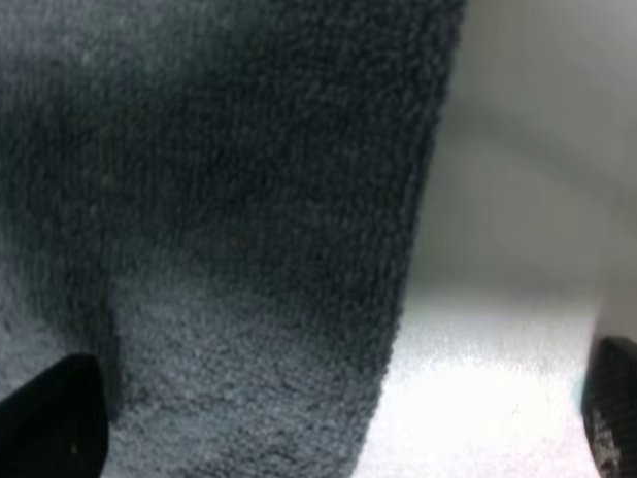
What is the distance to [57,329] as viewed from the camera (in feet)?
0.411

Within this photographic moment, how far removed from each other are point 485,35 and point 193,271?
0.213 feet

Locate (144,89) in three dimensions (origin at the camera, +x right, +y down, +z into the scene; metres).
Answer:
(-0.029, -0.025, 0.106)

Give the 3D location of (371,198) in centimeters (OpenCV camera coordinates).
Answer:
(0.9, -0.7, 10.8)

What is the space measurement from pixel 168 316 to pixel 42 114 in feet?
0.141

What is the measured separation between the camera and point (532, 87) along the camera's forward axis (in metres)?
0.100

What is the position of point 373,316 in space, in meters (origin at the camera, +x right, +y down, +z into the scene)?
(0.010, 0.014, 0.116)

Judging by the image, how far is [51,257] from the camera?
12.0cm

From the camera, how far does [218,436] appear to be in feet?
0.422

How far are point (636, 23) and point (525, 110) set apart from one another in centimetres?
2.0

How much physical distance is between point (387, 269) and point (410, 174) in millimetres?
18

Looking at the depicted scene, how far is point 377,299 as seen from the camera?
0.114 m

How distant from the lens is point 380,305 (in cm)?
11.5

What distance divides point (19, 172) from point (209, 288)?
4.1 centimetres

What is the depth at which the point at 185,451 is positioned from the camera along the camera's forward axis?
0.131 m

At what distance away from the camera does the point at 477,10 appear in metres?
0.097

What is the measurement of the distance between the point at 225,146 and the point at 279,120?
11 mm

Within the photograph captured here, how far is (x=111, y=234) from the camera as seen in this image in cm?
11.6
